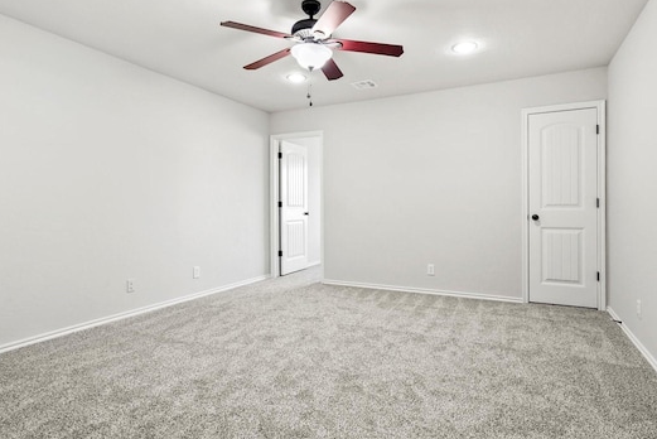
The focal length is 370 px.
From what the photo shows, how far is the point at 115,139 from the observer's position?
343 centimetres

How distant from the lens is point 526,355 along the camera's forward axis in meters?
2.55

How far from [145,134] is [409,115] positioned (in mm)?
2971

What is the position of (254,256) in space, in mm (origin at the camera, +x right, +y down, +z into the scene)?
(-1049, 523, 5227)

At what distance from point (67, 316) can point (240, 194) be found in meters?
2.39

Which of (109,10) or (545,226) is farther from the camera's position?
(545,226)

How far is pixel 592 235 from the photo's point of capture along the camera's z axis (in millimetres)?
3677

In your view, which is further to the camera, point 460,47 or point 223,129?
point 223,129

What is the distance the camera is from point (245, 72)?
12.4 ft

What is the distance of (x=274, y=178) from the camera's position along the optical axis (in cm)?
543

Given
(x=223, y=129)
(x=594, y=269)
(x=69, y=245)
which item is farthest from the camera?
(x=223, y=129)

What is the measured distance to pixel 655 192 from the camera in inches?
89.8

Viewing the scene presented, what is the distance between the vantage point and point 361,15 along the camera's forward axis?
2613 mm

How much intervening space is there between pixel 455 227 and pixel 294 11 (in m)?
2.87

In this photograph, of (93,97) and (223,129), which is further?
(223,129)

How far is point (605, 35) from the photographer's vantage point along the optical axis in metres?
2.89

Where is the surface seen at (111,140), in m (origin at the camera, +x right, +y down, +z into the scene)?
(-1.99, -0.73, 3.40)

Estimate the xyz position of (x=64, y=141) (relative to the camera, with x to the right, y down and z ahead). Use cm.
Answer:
(-216, -64, 305)

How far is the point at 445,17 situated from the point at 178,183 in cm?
309

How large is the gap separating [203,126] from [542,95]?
12.5ft

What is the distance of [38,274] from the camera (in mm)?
2894

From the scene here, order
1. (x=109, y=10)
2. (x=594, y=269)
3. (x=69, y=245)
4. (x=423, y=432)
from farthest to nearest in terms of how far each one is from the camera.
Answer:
1. (x=594, y=269)
2. (x=69, y=245)
3. (x=109, y=10)
4. (x=423, y=432)

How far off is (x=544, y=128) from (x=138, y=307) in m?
4.56
